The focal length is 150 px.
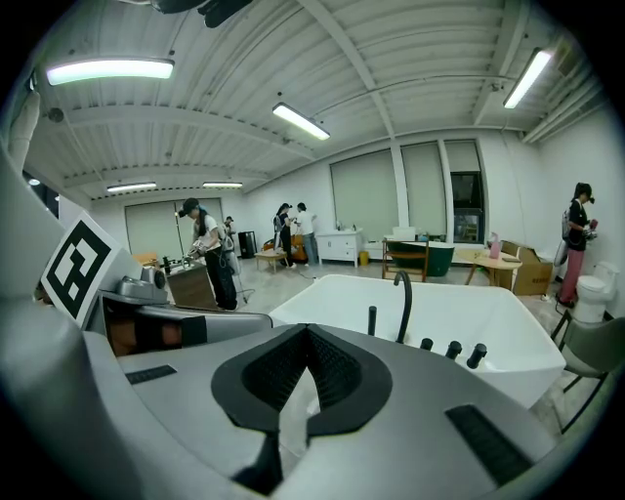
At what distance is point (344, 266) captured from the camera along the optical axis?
3222mm

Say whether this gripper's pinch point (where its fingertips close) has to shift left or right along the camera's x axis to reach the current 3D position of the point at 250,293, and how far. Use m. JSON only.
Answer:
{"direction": "left", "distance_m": 1.008}

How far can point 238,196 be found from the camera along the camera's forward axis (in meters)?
5.28

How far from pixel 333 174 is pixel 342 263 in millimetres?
2236

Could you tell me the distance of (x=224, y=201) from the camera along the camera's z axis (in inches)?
192.40

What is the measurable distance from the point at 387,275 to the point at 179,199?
6075mm

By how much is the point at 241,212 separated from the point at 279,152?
3.18 meters

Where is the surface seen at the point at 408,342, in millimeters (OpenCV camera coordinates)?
(698, 647, 840)

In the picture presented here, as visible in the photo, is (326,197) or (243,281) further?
(326,197)

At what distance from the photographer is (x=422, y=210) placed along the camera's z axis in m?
2.57

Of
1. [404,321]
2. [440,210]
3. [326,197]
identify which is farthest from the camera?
[326,197]

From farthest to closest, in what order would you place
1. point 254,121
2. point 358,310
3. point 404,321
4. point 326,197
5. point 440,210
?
point 326,197, point 440,210, point 254,121, point 358,310, point 404,321

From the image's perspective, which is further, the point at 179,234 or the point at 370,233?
the point at 179,234

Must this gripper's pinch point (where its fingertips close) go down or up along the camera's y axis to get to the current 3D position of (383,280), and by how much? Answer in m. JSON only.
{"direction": "down", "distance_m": 0.176}

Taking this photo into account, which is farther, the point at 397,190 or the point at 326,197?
the point at 326,197

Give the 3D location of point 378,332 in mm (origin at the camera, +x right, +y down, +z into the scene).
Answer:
(543, 650, 1036)

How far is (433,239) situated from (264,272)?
3782mm

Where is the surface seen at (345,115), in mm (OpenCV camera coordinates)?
(587, -2291, 1943)

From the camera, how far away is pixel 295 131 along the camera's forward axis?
7.601 feet

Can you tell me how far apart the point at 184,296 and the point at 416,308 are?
2.18m

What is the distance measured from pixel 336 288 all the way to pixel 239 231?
5.29 m

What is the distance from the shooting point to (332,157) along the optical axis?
3.30 metres

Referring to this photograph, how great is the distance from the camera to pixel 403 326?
406mm

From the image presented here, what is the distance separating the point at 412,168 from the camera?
8.134ft

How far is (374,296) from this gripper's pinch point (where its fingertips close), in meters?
1.15

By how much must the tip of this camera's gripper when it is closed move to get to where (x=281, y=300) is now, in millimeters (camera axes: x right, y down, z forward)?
(-411, 661, 1969)

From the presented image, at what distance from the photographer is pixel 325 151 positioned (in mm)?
3096
